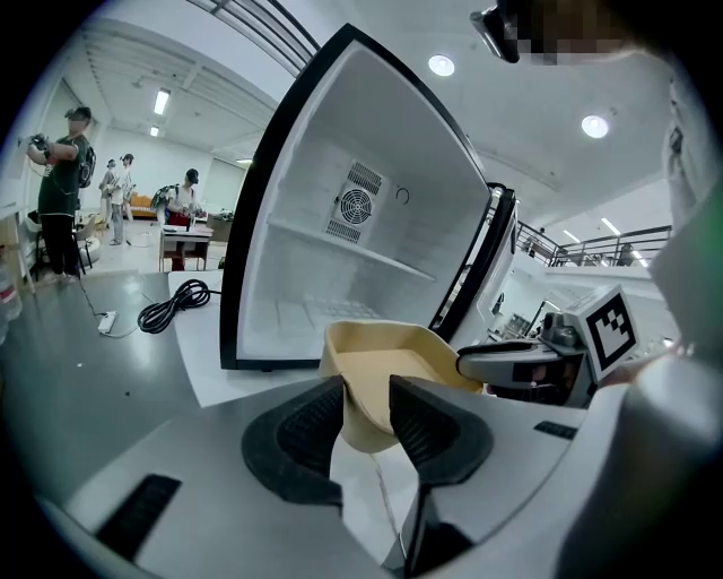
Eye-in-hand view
Query: Identify whichever of the tan container and pixel (252, 328) lies farther from the camera.
Result: pixel (252, 328)
Query: distance camera the open mini fridge at (362, 238)
I need it in mm.
Result: 432
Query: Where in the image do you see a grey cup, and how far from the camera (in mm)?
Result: grey cup not found
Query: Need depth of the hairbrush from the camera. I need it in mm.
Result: not in view
